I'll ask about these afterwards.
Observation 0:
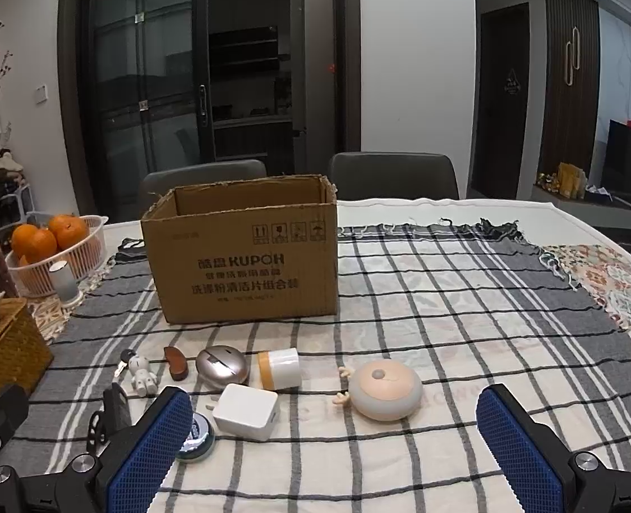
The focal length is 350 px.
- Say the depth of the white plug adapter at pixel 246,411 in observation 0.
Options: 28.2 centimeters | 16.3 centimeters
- 28.2 centimeters
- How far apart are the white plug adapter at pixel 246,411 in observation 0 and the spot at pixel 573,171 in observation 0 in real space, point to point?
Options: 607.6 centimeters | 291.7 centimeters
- 291.7 centimeters
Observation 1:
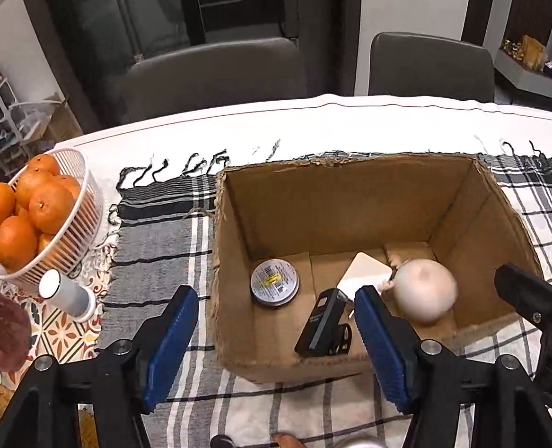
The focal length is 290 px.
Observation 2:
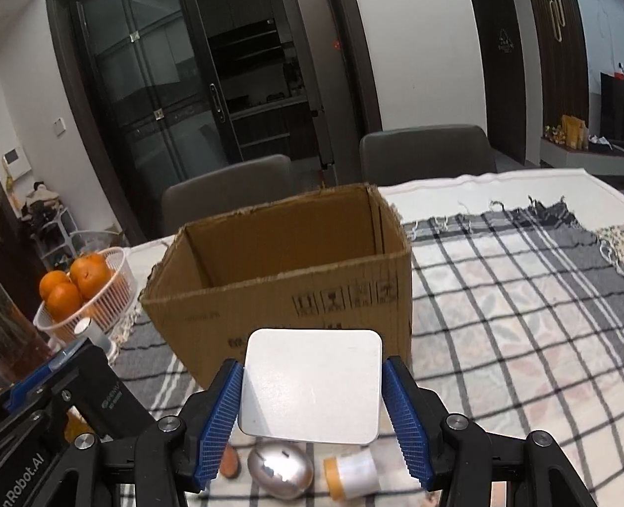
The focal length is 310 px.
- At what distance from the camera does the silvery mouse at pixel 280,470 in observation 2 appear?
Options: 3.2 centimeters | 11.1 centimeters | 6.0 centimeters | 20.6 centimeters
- 20.6 centimeters
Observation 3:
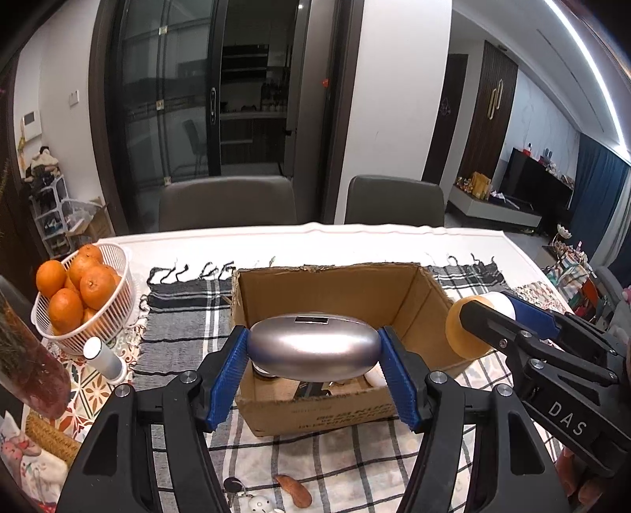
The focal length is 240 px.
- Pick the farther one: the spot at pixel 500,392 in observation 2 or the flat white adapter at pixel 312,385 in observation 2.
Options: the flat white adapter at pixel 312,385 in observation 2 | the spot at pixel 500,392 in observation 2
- the spot at pixel 500,392 in observation 2
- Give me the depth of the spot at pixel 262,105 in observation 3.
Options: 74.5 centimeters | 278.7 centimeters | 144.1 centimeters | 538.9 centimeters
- 278.7 centimeters
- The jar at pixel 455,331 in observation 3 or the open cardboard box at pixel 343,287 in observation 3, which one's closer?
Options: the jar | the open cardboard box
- the jar
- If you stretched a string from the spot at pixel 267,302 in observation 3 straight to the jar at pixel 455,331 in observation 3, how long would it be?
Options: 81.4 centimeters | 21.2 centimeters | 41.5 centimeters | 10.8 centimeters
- 21.2 centimeters
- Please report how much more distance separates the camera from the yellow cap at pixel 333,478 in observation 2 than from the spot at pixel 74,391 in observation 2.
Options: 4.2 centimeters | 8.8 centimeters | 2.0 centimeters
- 8.8 centimeters
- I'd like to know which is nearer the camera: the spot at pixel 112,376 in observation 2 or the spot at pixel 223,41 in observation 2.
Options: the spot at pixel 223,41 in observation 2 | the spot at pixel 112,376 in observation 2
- the spot at pixel 112,376 in observation 2
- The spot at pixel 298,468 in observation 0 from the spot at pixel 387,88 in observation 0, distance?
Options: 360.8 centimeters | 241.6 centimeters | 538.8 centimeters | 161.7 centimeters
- 161.7 centimeters
